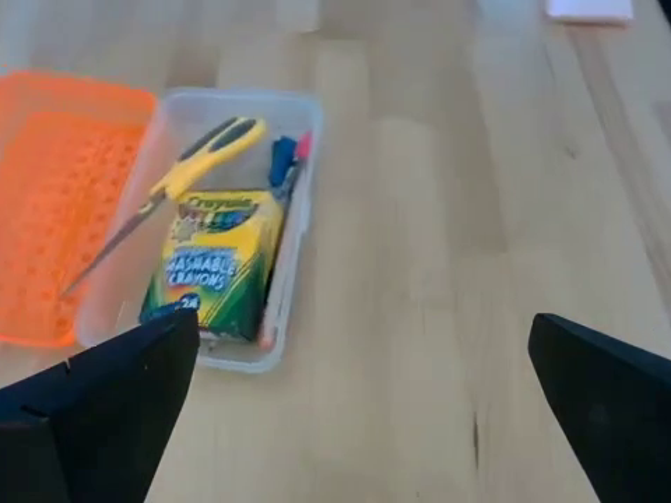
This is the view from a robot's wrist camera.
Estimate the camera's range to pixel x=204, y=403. ~288 mm
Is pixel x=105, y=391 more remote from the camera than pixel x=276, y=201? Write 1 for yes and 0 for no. 0
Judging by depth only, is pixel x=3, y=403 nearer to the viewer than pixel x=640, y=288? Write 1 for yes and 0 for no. 1
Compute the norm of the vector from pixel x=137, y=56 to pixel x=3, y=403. ~455 mm
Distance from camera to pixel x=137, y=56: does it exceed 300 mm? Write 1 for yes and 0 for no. 1
